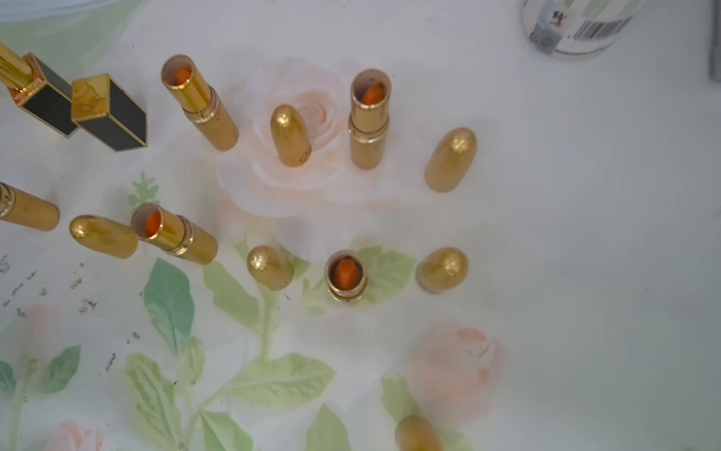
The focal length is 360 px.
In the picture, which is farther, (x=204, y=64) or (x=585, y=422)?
(x=204, y=64)

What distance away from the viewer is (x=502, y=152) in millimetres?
214

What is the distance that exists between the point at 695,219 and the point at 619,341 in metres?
0.066

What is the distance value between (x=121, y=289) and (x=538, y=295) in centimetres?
23.4

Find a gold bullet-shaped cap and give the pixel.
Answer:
(420,447)

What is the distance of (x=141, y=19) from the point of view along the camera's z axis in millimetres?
235

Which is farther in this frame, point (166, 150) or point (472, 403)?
point (166, 150)

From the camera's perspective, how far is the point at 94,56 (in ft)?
0.753

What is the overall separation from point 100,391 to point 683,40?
14.31 inches

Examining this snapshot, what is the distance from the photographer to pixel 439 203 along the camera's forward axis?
20.8 centimetres

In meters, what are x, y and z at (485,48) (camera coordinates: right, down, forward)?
(0.066, -0.090, 0.227)

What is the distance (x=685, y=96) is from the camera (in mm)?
220

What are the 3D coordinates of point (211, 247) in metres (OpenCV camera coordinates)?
(-0.086, 0.012, 0.193)

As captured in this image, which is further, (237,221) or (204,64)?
(204,64)

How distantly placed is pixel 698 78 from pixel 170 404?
1.050ft

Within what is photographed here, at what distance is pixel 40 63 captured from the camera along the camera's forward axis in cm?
19.0

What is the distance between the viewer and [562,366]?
0.190 metres

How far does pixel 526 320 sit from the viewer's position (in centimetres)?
19.4
